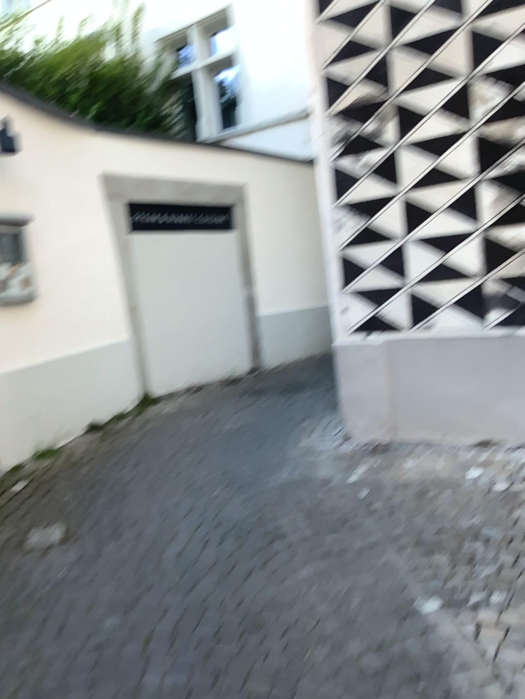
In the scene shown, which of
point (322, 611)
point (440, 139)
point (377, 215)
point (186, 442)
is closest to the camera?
point (322, 611)

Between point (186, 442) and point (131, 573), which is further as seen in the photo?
point (186, 442)

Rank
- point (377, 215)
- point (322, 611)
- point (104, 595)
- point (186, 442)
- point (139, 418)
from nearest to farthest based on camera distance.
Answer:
1. point (322, 611)
2. point (104, 595)
3. point (377, 215)
4. point (186, 442)
5. point (139, 418)

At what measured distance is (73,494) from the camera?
3.19m

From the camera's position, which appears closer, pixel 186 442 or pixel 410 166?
pixel 410 166

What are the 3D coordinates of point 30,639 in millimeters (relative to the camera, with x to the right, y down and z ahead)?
(-794, 1021, 2014)

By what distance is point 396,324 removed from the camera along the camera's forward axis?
11.7ft

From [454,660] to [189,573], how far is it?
1037 mm

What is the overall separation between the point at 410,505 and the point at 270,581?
2.82 feet

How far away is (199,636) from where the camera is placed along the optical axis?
6.42 ft

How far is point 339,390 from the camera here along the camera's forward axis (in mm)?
3857

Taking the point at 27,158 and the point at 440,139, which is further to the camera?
the point at 27,158

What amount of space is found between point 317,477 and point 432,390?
0.89 metres

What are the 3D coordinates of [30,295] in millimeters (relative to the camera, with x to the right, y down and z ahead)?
(-1585, -322, 4023)

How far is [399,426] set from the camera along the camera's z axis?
3.63 m

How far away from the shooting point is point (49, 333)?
13.8 feet

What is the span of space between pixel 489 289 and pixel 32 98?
3596 mm

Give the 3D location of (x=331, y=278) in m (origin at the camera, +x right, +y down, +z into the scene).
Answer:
(0.44, -0.40, 3.72)

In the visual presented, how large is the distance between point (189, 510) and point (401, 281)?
5.87 feet

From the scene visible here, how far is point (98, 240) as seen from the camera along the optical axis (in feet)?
16.3

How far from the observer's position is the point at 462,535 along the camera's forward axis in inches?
96.0

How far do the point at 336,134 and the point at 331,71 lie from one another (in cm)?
36

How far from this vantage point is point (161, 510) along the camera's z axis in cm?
292
